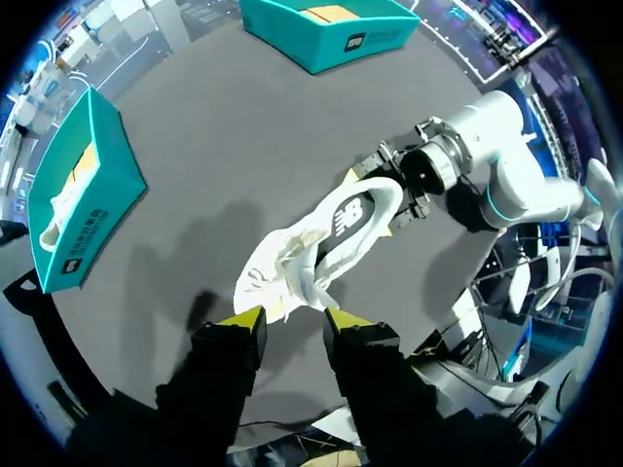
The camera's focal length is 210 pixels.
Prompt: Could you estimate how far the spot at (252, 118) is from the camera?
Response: 335 mm

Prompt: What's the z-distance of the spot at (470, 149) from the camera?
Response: 204 mm

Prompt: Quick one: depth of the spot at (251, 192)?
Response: 332 mm

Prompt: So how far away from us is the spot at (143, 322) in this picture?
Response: 299 mm

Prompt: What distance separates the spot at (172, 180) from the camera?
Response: 317 mm

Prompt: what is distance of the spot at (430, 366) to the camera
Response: 528 mm

